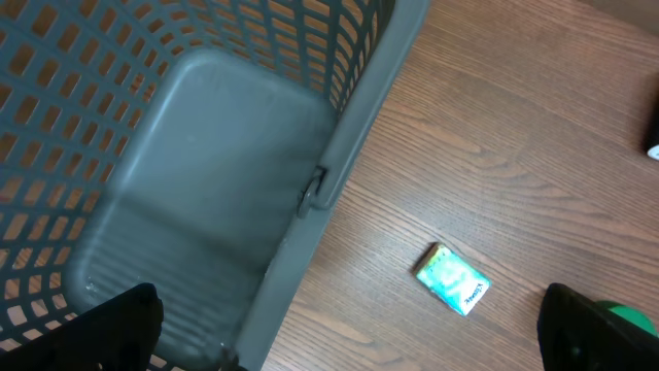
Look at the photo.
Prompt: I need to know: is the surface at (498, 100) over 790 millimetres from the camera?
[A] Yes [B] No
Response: B

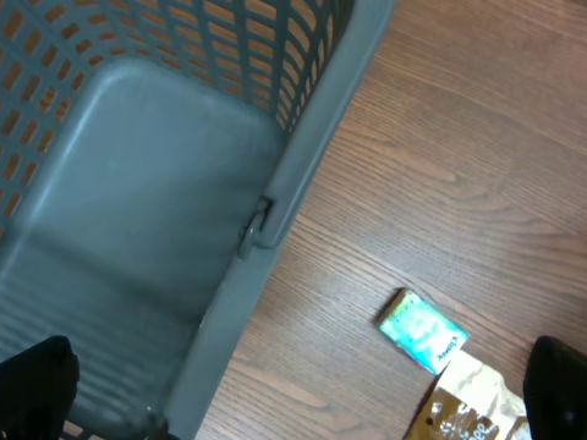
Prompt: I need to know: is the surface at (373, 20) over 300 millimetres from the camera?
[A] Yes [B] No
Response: B

